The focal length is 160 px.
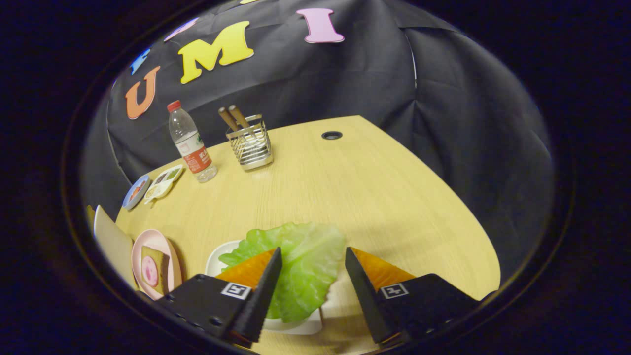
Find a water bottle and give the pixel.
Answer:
(189,143)

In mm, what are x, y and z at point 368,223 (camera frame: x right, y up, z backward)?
(67, -65, -203)

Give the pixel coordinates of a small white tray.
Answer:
[219,259]

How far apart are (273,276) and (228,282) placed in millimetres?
47

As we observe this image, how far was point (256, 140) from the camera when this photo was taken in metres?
0.309

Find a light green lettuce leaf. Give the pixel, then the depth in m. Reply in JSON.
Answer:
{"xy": [300, 261], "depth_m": 0.145}

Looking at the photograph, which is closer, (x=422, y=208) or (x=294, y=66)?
(x=422, y=208)

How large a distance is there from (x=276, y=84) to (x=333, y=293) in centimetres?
71.5

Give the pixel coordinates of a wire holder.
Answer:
(251, 145)

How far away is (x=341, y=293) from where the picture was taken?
126 millimetres

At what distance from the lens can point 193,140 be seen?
25.1cm

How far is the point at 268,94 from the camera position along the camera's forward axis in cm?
52.4

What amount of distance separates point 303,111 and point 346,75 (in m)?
0.266

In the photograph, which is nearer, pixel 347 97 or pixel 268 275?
pixel 268 275

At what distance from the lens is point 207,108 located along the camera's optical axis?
1.561 feet

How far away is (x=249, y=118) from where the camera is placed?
31.5 cm

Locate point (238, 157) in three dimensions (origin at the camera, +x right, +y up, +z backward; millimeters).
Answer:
(-175, 59, -308)

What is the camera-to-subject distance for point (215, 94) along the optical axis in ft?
1.479

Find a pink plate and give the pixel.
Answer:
(175,269)

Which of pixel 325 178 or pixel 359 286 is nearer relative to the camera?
pixel 359 286

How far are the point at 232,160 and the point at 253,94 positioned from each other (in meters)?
0.354

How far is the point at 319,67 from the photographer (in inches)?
18.66
